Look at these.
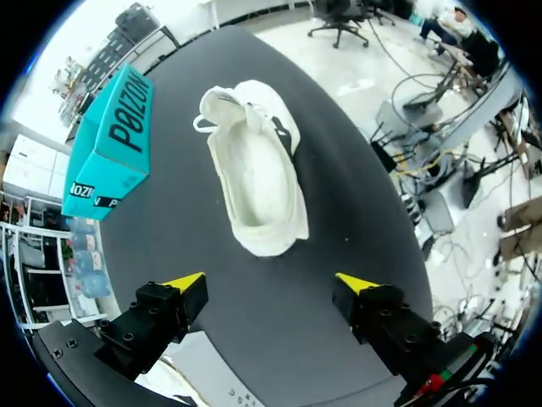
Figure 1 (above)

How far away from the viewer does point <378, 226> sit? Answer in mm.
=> 228
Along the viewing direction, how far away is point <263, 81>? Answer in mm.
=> 313
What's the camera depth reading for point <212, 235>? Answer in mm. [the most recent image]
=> 276
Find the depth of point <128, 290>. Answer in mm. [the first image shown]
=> 303
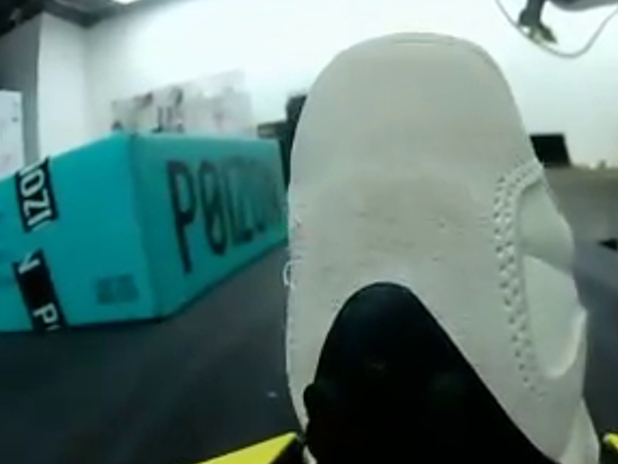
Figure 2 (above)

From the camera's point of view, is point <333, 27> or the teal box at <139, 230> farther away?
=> point <333, 27>
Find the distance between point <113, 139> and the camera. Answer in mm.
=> 357
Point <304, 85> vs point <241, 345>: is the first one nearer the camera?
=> no
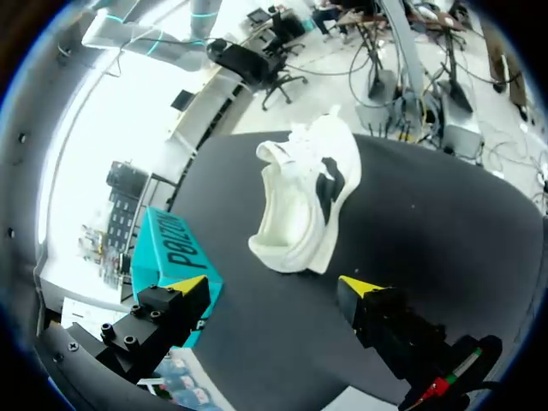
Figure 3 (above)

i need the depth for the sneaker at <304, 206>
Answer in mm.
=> 230
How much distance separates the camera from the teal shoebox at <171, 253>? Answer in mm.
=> 375
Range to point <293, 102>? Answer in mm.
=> 1766
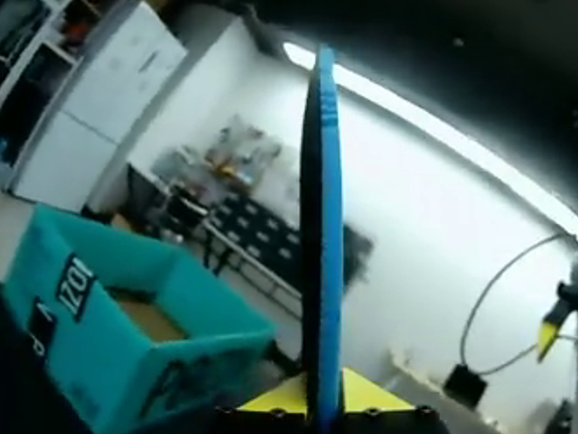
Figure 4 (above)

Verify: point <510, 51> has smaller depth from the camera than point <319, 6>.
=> yes
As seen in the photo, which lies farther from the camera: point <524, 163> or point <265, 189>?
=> point <265, 189>
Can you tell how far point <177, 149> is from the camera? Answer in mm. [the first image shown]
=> 324
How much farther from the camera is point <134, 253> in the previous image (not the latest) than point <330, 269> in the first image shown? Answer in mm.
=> 322
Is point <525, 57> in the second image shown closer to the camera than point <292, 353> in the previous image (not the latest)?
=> no
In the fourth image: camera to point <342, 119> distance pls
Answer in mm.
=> 3503
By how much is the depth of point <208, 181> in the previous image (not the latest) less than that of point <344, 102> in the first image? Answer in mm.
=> 446
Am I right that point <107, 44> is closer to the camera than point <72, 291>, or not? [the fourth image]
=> no
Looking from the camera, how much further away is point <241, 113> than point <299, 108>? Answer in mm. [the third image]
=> 826
